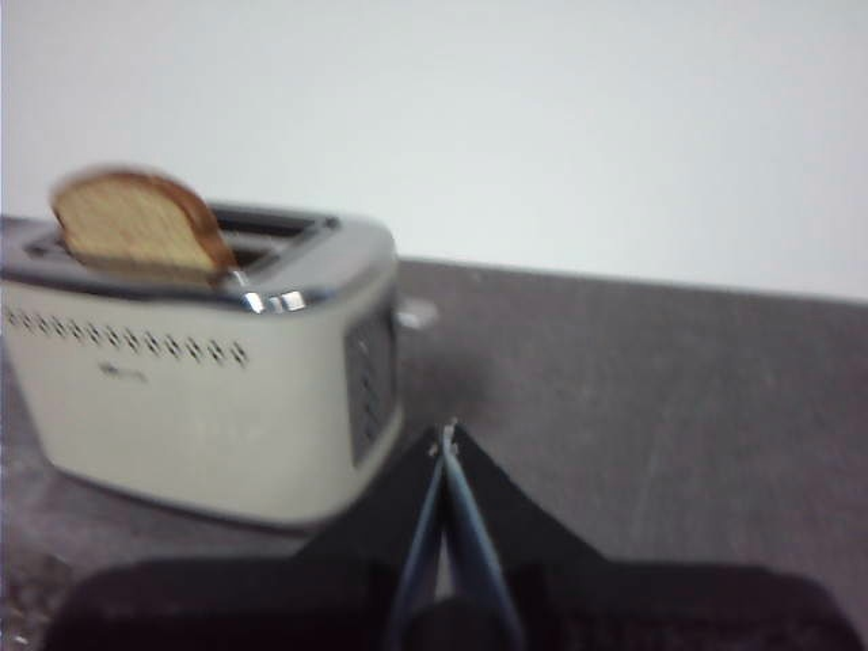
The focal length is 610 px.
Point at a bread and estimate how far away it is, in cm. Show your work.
Location: (122, 217)
Edges: (56, 214), (217, 227)
Span in the image = √((217 − 56)² + (227 − 214)²) = 162 px
Real span ≈ 9.7 cm
Distance = focal length × real span ÷ span in the image = 610 × 9.7 ÷ 162 = 36.5 cm
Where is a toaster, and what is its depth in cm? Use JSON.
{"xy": [236, 393], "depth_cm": 34.2}
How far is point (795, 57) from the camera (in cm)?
63.0
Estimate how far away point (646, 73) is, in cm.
67.2
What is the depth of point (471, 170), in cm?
77.0
